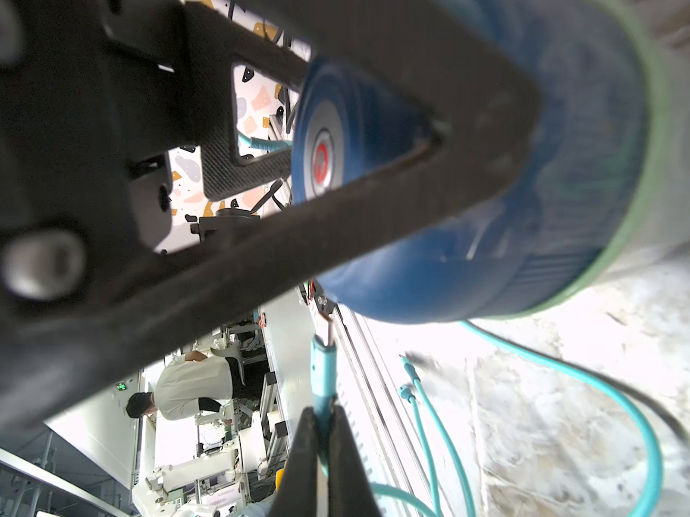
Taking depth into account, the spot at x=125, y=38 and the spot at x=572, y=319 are 18.1 centimetres apart.
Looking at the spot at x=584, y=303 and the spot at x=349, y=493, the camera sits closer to the spot at x=349, y=493.
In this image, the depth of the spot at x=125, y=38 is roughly 6.4 centimetres.
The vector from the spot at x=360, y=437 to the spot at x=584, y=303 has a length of 27.1 centimetres.
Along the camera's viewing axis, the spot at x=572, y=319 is 13.4 centimetres out.
